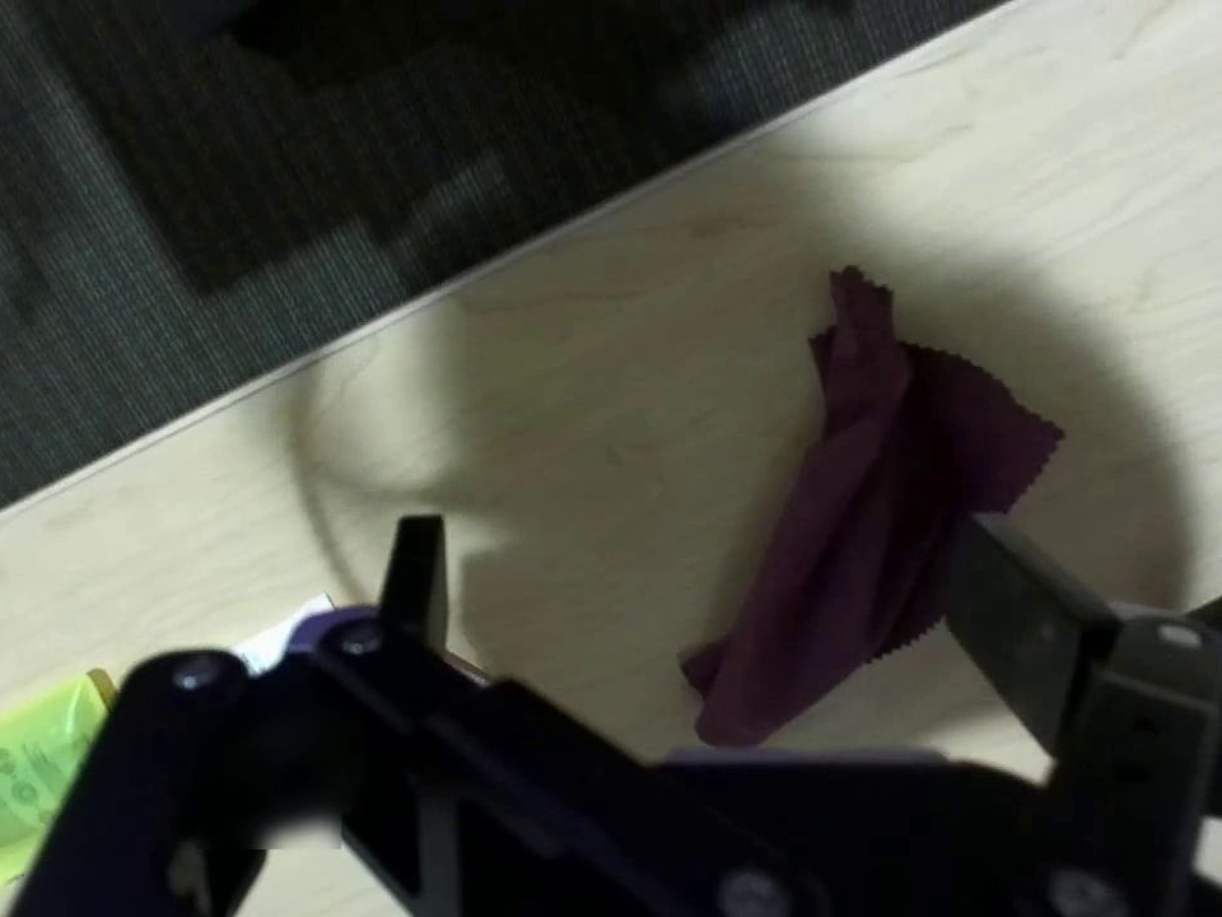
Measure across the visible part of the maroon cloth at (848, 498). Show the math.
Physical size ≈ 14.6 cm
Edge pixels: (702, 710), (949, 354)
Size in pixels = sqrt((949 - 702)^2 + (710 - 354)^2) = 433 px
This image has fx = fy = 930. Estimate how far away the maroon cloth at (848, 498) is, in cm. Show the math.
Depth = focal length * physical size / size in pixels = 930 * 14.6 / 433 = 31.4 cm
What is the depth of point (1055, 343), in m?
0.30
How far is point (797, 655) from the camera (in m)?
0.32
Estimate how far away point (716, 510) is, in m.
0.32
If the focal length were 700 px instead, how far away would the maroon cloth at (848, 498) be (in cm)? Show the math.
Depth = focal length * physical size / size in pixels = 700 * 14.6 / 433 = 23.6 cm
